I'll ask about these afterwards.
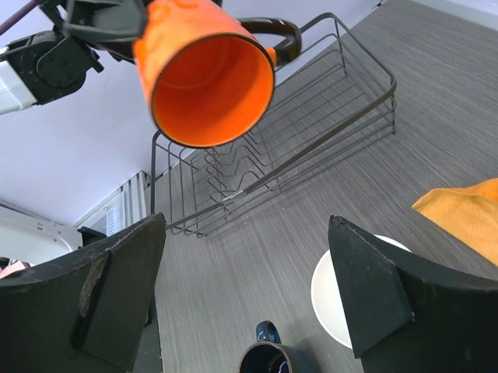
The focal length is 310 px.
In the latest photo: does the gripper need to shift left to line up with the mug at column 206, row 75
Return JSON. {"value": true}
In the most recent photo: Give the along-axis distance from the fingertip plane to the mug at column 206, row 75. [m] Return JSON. {"value_m": 0.145}
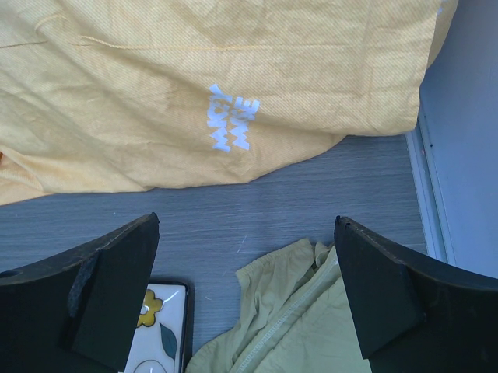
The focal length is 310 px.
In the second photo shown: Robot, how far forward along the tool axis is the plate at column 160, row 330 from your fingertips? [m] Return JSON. {"value_m": 0.019}
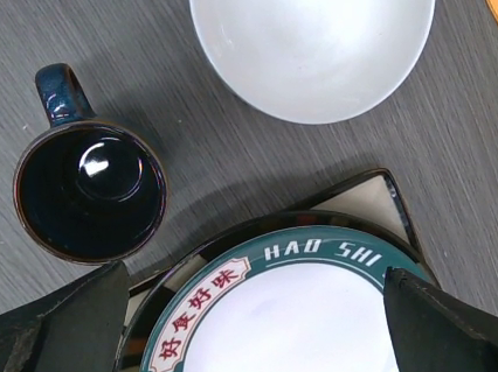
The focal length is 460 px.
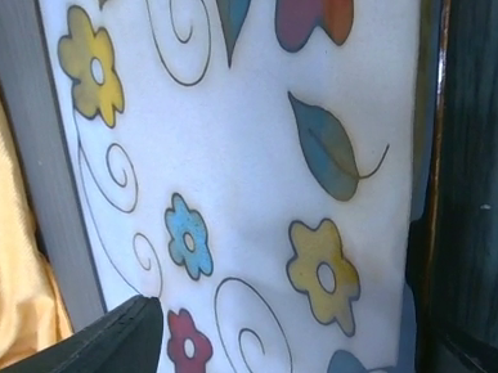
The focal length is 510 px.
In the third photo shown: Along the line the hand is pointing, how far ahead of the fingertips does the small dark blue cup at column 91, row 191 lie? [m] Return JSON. {"value_m": 0.089}
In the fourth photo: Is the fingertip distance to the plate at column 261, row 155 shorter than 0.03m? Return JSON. {"value": false}
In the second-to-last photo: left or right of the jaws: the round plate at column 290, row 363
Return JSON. {"value": "right"}
